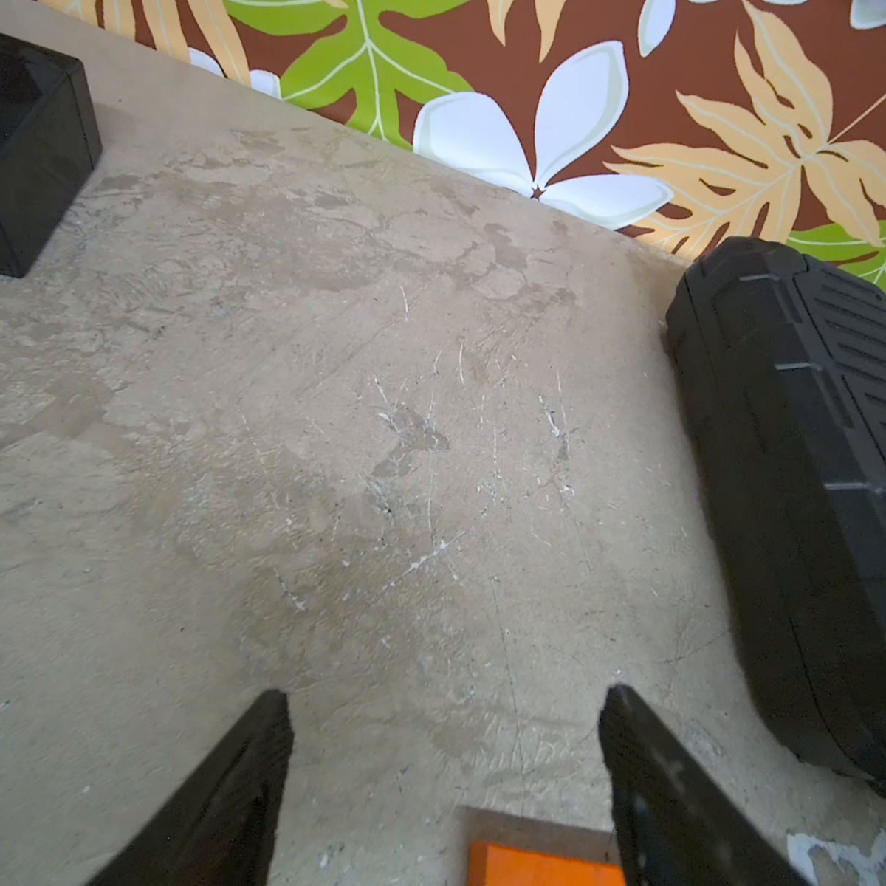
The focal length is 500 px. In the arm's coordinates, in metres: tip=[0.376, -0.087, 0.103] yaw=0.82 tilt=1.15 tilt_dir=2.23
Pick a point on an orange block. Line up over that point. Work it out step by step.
Orange block: pixel (505, 859)
Where the gripper would land: (364, 770)
Gap right in the picture: about 0.043 m
Gap up in the picture: about -0.023 m
Picture right, in the arm's axes = (cos(yaw), sin(yaw)) = (cos(0.82), sin(0.82)) = (0.682, 0.731)
Picture up, in the arm's axes = (-sin(yaw), cos(yaw)) = (-0.731, 0.682)
Move = gap right * picture right + gap up * picture up = 0.043 * (0.682, 0.731) + (-0.023) * (-0.731, 0.682) = (0.046, 0.016) m
Target = tip + move = (0.376, -0.087) + (0.046, 0.016) = (0.422, -0.071) m
Distance to move = sqrt(0.046^2 + 0.016^2) = 0.049 m
Lined up already (within 0.02 m)? 0.049 >= 0.02, so no
